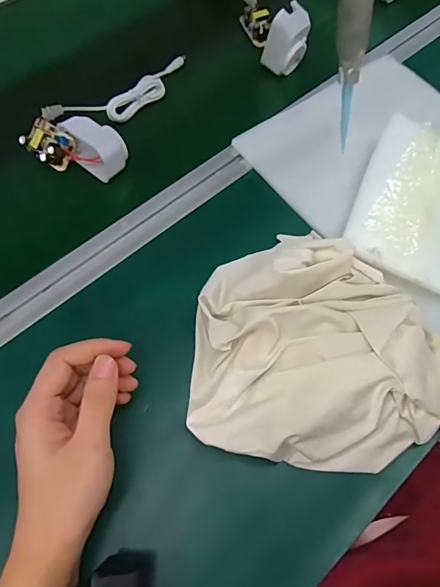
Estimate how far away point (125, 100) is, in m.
0.455
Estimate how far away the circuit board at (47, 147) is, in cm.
43.4
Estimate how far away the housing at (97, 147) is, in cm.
41.9
